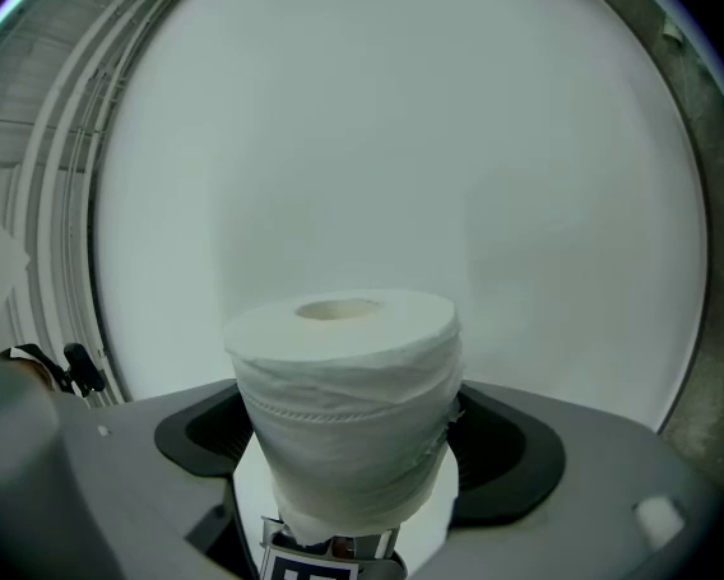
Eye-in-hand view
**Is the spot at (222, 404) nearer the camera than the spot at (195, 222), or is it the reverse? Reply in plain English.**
Going with the spot at (222, 404).

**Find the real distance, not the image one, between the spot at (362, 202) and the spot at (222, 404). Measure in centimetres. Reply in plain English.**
I'd say 19.7cm.

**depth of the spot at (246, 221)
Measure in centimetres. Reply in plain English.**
I'd estimate 20.9cm.

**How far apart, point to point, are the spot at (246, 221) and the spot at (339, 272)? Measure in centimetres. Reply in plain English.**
I'd say 13.8cm.

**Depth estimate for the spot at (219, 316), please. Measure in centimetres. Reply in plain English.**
About 23.5cm.

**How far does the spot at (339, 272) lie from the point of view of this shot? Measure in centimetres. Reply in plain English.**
Its depth is about 21.0cm.

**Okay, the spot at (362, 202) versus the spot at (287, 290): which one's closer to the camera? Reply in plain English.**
The spot at (362, 202) is the nearer one.

